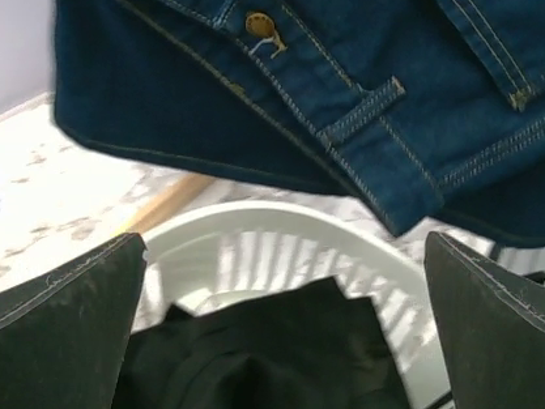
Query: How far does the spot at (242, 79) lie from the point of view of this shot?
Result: around 310 mm
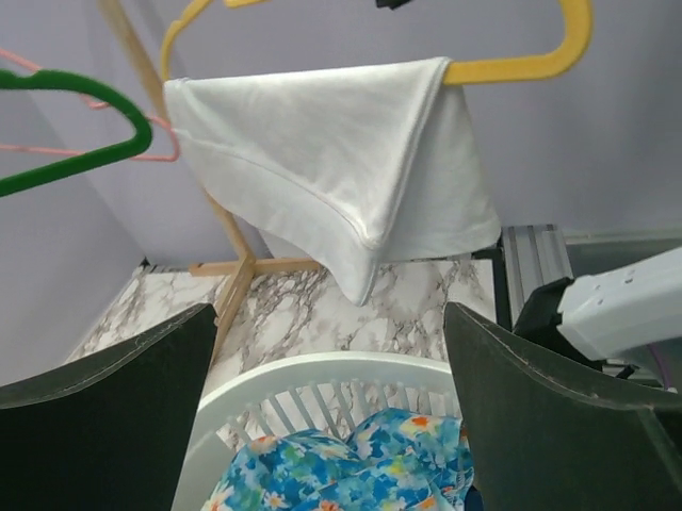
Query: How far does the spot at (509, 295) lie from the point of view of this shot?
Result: around 598 mm
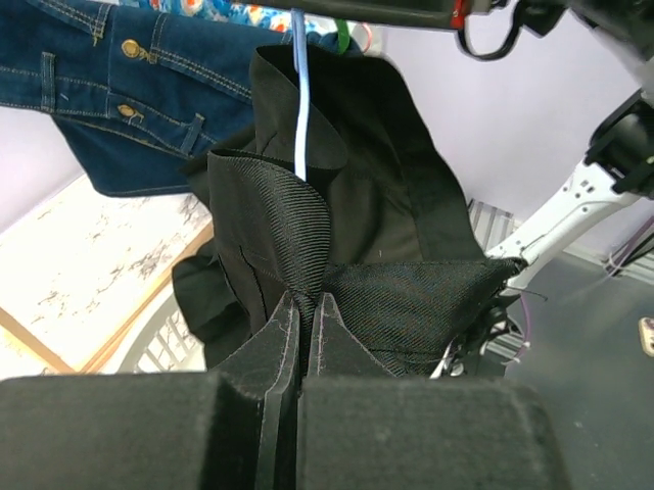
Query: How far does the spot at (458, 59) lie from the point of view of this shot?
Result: around 674 mm
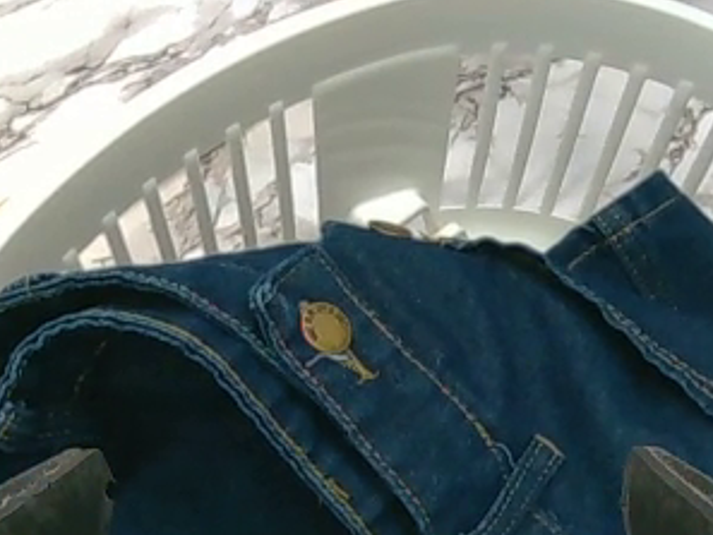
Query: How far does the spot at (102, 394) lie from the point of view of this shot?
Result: around 289 mm
